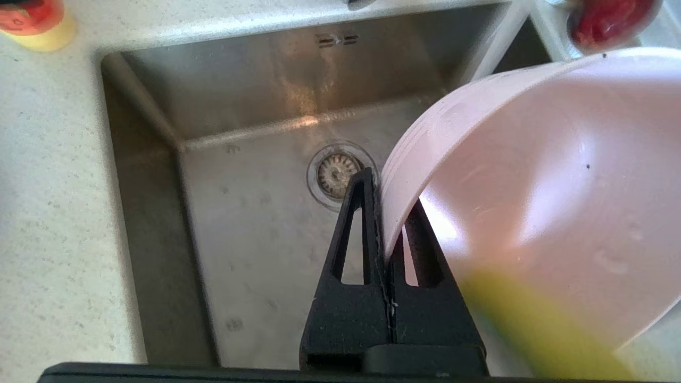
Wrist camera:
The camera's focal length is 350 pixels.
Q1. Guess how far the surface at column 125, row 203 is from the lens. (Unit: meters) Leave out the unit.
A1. 0.307

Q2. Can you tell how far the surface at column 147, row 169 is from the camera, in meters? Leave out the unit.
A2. 0.387

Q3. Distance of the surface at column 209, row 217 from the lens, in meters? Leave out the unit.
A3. 0.511

